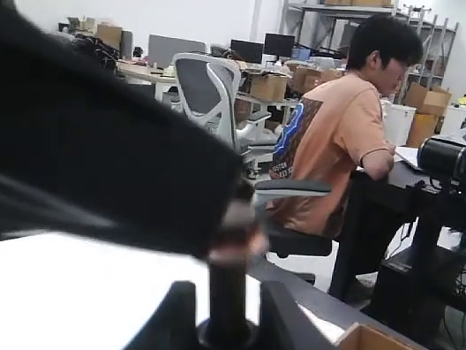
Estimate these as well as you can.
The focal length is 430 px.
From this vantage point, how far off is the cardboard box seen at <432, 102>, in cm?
568.9
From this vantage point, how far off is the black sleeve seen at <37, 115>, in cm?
8.1
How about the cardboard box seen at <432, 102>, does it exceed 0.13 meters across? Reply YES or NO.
YES
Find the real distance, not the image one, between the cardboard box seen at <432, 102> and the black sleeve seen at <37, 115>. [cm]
633.7
